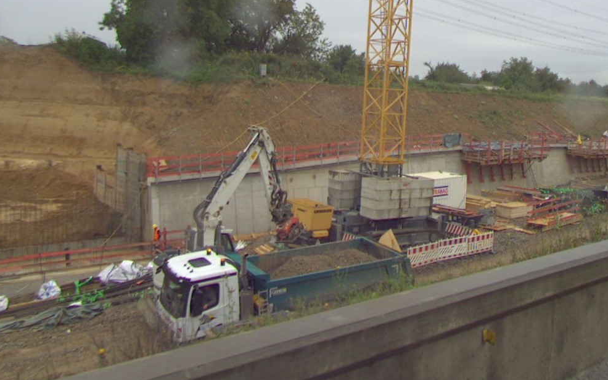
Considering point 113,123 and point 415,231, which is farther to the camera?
point 113,123

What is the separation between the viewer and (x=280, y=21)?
6912cm

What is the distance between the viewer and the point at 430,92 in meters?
67.1

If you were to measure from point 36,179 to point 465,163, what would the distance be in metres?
35.7

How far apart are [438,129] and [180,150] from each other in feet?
92.5

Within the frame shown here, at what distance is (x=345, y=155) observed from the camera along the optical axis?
4505cm

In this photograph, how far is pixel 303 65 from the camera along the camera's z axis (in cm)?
5872

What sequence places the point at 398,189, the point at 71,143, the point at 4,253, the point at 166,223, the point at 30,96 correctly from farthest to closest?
the point at 30,96 > the point at 71,143 > the point at 166,223 > the point at 4,253 > the point at 398,189

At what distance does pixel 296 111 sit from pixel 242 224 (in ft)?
48.7

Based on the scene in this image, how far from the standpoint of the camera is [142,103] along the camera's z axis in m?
54.6

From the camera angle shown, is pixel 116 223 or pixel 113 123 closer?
pixel 116 223

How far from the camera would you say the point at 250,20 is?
219 ft

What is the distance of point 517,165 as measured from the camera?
198 ft

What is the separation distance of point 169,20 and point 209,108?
16.2 meters

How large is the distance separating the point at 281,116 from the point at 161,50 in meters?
18.7

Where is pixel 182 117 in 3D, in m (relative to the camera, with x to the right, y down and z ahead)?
(-10.47, -6.00, 52.48)

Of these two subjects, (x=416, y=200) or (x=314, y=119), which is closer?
(x=416, y=200)

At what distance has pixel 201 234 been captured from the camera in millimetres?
23359

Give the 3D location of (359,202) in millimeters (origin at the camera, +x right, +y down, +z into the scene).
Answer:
(3051, 630, 33327)

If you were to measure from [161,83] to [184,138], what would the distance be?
15645mm

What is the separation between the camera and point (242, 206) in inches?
1576

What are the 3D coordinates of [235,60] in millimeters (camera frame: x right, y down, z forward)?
(-6317, -11536, 55916)

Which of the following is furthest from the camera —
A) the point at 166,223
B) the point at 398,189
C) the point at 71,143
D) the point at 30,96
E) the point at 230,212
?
the point at 30,96
